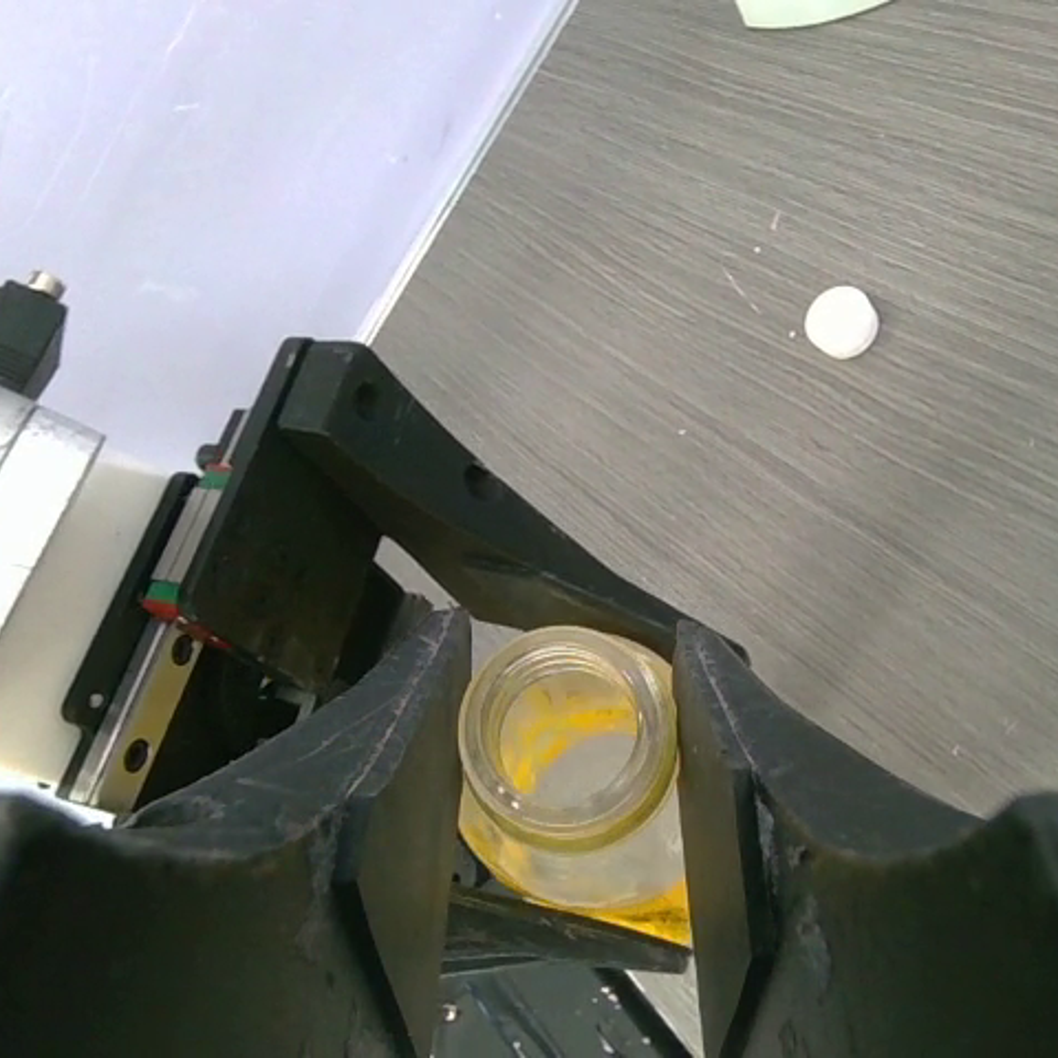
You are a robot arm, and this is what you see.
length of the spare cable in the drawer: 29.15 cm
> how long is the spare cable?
the spare cable is 29.15 cm long.
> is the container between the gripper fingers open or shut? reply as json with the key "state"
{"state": "open"}
> How wide is the white cap seen at (843, 325), for grasping purposes? [centimetres] Use a full sentence.
To grasp the white cap seen at (843, 325), the gripper must open about 3 centimeters.
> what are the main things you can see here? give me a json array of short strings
["black gripper fingers", "clear jar with yellow on it", "small white round object", "grey wood-grain surface", "pale green object at the top edge", "second black gripper"]
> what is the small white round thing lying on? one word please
table
